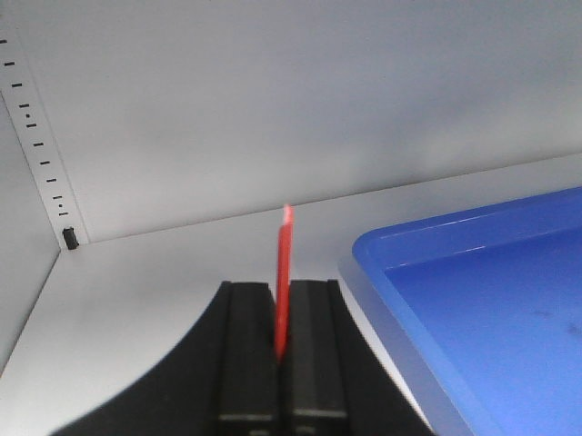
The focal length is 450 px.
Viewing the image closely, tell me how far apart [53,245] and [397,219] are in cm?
37.0

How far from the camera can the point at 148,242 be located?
0.493 meters

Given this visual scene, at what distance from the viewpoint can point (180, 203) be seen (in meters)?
0.514

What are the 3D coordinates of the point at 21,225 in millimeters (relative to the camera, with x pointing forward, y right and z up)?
(420, -242, -26)

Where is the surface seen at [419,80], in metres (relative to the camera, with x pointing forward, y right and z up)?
(0.508, 0.156, 0.132)

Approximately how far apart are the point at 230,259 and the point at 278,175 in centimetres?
12.7

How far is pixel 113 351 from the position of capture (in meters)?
0.348

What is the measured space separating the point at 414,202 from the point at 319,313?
43.3cm

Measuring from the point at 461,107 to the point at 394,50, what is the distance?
11.3cm

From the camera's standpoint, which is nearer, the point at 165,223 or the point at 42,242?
the point at 42,242

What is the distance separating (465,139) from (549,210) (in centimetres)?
15.9

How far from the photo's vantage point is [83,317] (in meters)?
0.390

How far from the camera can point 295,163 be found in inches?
20.54

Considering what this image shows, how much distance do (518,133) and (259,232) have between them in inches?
13.66

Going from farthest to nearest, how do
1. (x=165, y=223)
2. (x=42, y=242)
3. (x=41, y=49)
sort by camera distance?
(x=165, y=223), (x=42, y=242), (x=41, y=49)

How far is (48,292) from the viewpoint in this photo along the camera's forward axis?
42.8cm

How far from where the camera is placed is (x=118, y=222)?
508 mm

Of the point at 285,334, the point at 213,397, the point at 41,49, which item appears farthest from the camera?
the point at 41,49

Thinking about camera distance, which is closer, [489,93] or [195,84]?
[195,84]

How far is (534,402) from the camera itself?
266 mm

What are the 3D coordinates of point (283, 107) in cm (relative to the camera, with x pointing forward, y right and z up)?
(49.1, 0.2, 9.9)

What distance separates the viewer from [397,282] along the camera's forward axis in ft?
1.234

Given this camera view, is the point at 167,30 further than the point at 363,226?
No
